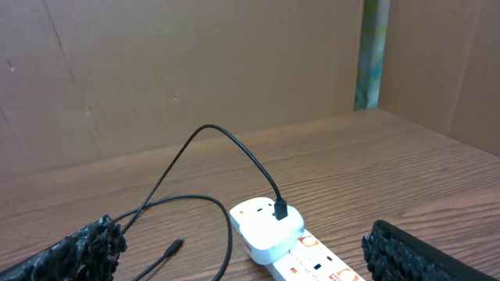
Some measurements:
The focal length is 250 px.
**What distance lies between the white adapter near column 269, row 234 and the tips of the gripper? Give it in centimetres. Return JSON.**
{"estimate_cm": 18.3}

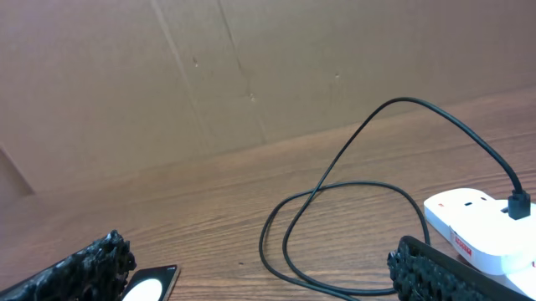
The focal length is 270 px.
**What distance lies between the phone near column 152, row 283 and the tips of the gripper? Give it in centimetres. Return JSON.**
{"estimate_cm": 32.8}

